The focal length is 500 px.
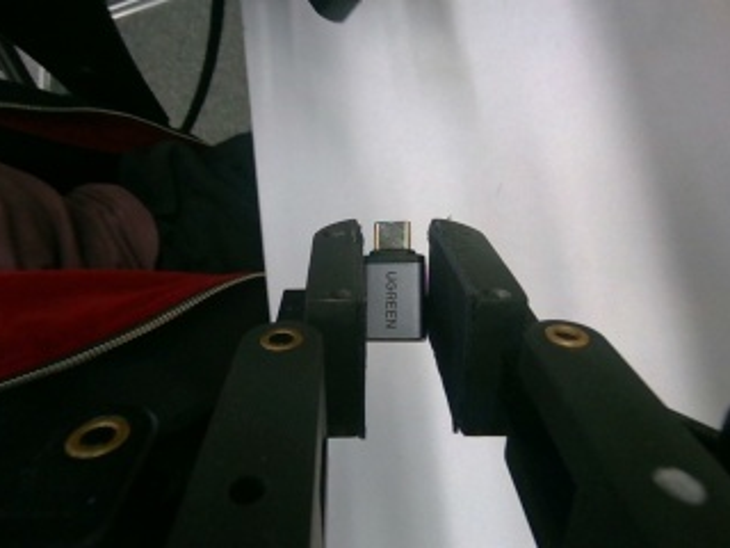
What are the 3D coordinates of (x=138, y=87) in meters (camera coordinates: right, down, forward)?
(-0.203, -0.166, 0.437)

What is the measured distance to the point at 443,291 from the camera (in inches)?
3.65

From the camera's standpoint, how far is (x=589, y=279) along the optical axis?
233mm

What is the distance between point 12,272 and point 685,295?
1.022ft

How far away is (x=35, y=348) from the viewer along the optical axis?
0.725 feet

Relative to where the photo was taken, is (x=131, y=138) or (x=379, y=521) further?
(x=131, y=138)

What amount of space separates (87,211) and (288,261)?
0.522ft

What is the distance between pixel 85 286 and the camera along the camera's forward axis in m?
0.246

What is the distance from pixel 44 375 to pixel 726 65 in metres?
0.352

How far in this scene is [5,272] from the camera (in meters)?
0.230

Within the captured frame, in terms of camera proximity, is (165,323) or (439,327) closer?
(439,327)

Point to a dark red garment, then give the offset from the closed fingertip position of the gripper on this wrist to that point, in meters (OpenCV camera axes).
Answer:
(17, 332), offset (-0.164, 0.018, 0.106)

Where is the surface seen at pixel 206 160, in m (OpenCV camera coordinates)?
(-0.116, -0.083, 0.361)

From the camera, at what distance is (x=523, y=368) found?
7.4 cm

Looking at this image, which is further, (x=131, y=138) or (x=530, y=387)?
(x=131, y=138)

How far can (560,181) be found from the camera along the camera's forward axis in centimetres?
24.7

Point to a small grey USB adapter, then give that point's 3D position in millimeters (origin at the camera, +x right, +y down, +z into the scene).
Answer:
(395, 295), at (6, 4, 94)

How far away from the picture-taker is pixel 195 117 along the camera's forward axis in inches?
19.54

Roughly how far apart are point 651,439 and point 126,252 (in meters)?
0.320
